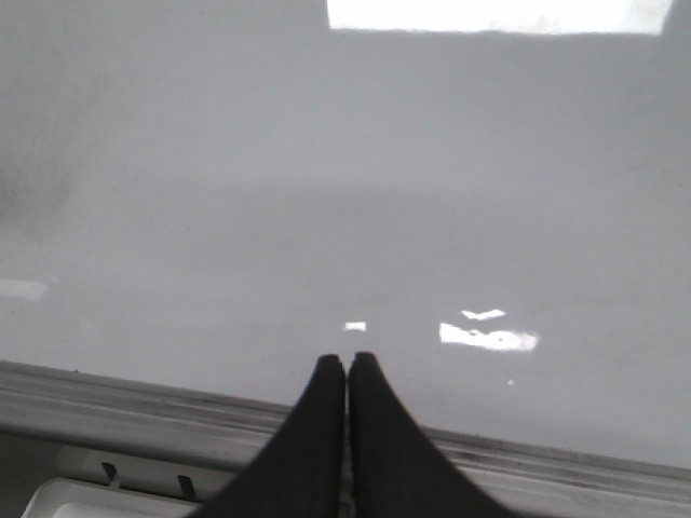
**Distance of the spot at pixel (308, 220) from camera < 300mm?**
yes

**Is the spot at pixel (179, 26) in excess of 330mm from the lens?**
no

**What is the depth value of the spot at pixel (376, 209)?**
154mm.

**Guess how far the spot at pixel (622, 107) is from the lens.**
Around 149mm.

